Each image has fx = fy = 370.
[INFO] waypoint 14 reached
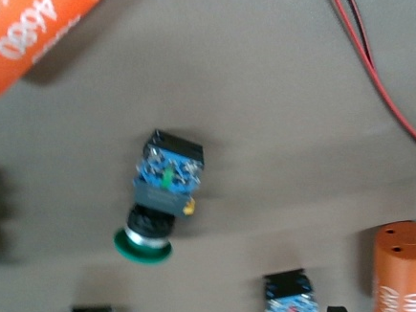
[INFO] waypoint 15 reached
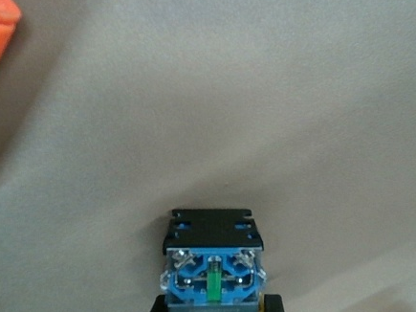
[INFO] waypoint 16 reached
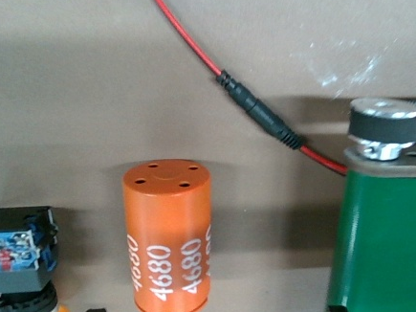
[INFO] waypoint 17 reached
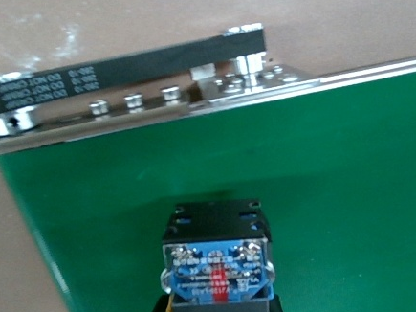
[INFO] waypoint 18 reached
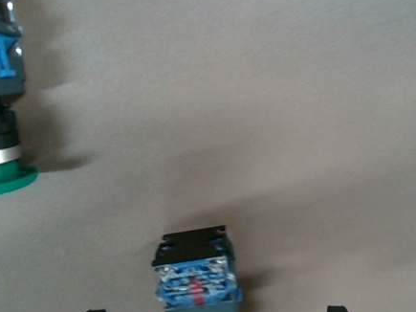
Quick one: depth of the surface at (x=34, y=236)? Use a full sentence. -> The surface at (x=34, y=236) has a depth from the camera of 189 mm.
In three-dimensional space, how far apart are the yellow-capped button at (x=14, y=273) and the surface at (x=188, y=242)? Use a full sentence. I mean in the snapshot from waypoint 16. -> Measured in 3D, the distance from the yellow-capped button at (x=14, y=273) to the surface at (x=188, y=242) is 98 mm.
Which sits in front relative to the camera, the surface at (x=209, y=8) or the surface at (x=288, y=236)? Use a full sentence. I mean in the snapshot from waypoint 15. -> The surface at (x=209, y=8) and the surface at (x=288, y=236) differ in depth, and the closer of them is the surface at (x=209, y=8).
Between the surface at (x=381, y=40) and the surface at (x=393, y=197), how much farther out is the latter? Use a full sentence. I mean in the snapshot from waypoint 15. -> The front-to-back separation from the surface at (x=381, y=40) back to the surface at (x=393, y=197) is 22 mm.
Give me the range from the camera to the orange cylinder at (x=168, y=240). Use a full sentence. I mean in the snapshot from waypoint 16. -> Seen from the camera, the orange cylinder at (x=168, y=240) lies at a depth of 186 mm.
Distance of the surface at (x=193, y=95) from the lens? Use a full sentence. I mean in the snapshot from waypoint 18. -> The depth of the surface at (x=193, y=95) is 165 mm.
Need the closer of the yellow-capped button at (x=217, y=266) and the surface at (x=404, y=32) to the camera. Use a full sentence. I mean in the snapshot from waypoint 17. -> Weighing the yellow-capped button at (x=217, y=266) against the surface at (x=404, y=32) for camera distance, the nearer is the yellow-capped button at (x=217, y=266).
